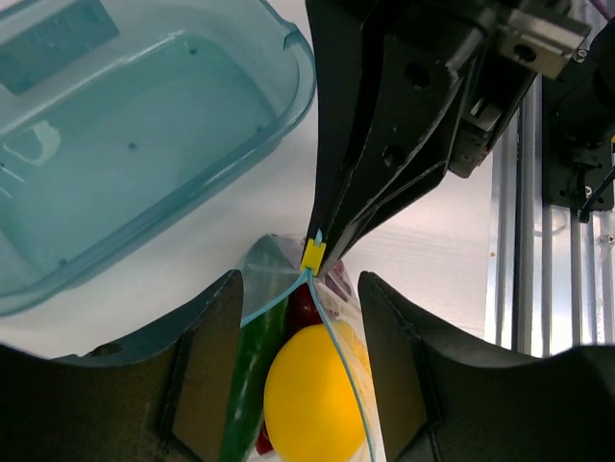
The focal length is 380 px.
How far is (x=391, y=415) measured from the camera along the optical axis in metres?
0.098

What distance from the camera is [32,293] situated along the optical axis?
0.267m

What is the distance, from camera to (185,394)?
0.257 ft

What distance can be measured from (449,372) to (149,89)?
1.435ft

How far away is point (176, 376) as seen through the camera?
0.239ft

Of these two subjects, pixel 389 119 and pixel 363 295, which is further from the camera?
pixel 363 295

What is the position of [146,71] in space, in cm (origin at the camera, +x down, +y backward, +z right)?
(-18.1, -41.3, -18.1)

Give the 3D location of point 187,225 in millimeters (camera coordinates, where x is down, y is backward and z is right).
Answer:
(-9, -368, -119)

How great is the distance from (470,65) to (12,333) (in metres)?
0.412

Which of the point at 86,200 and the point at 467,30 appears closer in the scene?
the point at 467,30

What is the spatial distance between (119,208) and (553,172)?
0.449 metres

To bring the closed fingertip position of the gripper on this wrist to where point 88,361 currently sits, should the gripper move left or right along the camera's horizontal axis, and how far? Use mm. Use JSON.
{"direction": "left", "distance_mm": 36}

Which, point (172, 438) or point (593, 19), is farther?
point (593, 19)

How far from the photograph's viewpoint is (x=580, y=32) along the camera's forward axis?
0.090m

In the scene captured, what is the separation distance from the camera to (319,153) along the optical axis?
0.149 meters

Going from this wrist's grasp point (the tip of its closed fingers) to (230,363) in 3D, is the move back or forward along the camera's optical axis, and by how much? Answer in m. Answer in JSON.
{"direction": "back", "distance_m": 0.026}

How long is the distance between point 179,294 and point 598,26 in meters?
0.576

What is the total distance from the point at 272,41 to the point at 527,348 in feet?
1.264

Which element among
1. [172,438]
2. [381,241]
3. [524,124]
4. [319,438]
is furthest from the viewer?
[524,124]

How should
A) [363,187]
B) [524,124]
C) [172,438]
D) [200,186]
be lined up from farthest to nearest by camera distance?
[524,124] → [200,186] → [363,187] → [172,438]

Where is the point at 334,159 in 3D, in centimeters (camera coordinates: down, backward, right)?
(-2.9, -14.5, 1.0)

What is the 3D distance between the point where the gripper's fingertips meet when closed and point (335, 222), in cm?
2.9

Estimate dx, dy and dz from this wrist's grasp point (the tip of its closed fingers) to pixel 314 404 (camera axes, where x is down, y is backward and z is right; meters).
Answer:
(0.078, -0.065, 0.005)

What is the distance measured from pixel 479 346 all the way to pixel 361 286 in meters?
0.071

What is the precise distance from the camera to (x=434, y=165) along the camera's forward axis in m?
0.160

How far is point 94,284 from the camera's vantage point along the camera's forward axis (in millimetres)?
349

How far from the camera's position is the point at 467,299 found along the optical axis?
1.178 feet
